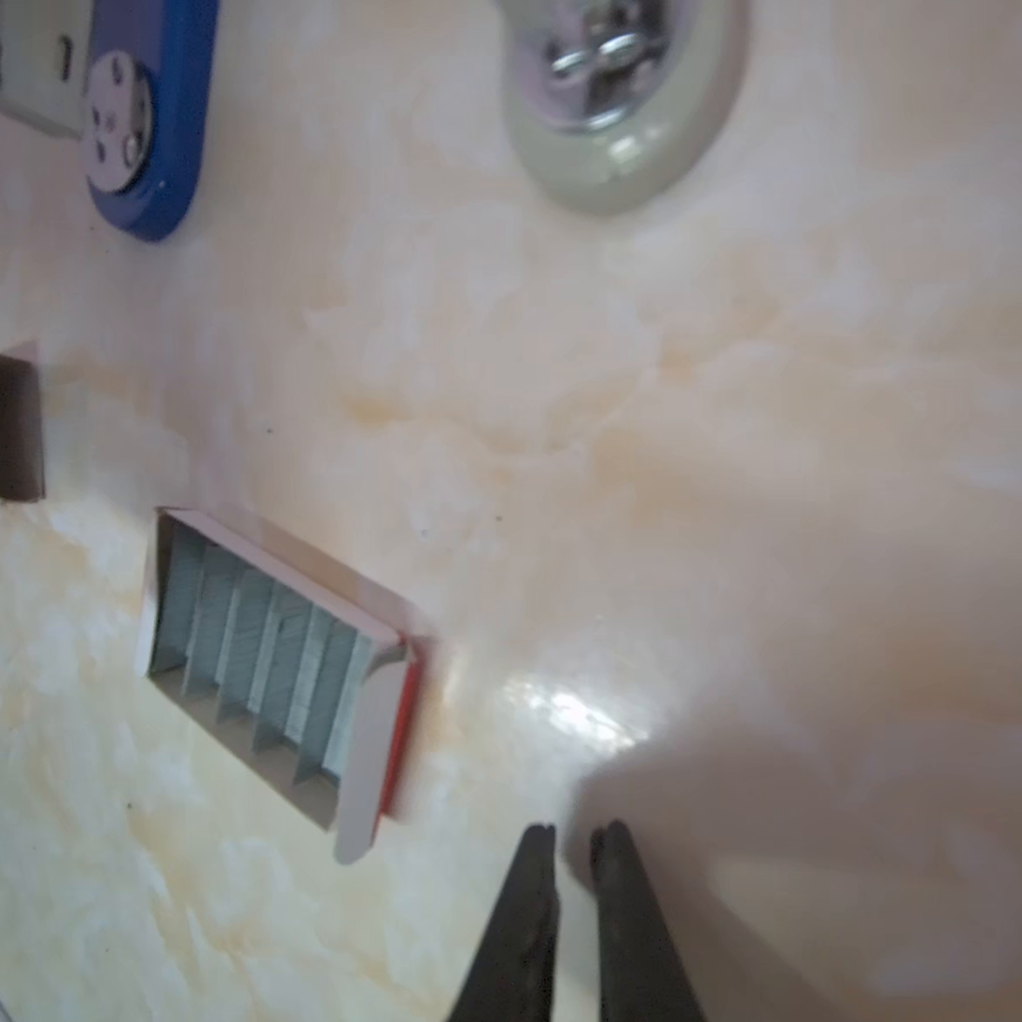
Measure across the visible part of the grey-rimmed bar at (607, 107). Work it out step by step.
Physical span ≈ 3.4 cm
Opposite edges: (505, 107), (729, 107)
Apparent span = 729 - 505 = 224 px
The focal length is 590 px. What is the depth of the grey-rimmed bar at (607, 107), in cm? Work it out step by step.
Depth = focal length · physical span / apparent span = 590 · 3.4 / 224 = 9.0 cm
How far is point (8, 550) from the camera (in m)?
0.188
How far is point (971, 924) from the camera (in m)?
0.076
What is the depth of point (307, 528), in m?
0.127
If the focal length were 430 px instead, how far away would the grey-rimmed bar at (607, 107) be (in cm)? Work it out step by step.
Depth = focal length · physical span / apparent span = 430 · 3.4 / 224 = 6.5 cm
